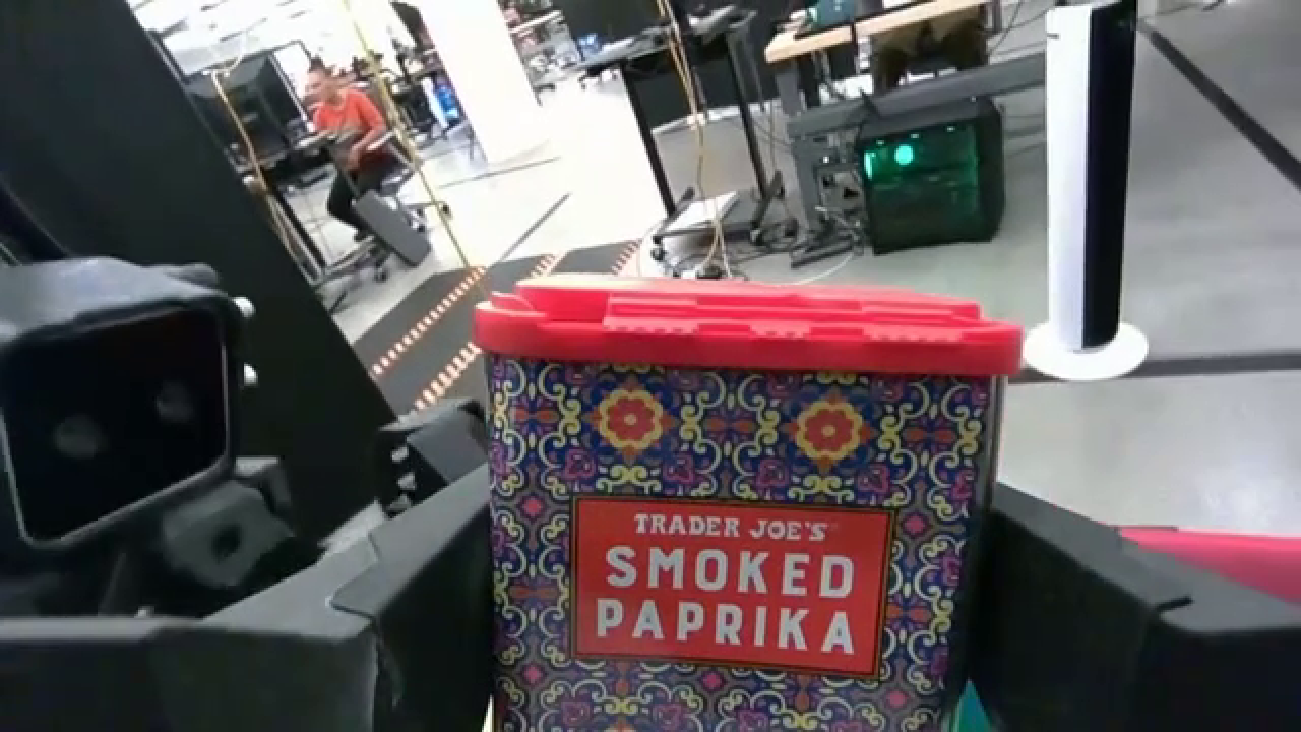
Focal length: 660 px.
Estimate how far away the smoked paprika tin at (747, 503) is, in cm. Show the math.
True size ≈ 6.0 cm
Edge pixels: (490, 503), (988, 503)
Apparent size = 988 - 490 = 498 px
Distance = focal length × true size / apparent size = 660 × 6.0 / 498 = 8.0 cm
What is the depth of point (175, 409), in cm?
14.9
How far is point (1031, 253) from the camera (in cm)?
248.9
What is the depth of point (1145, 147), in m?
2.92
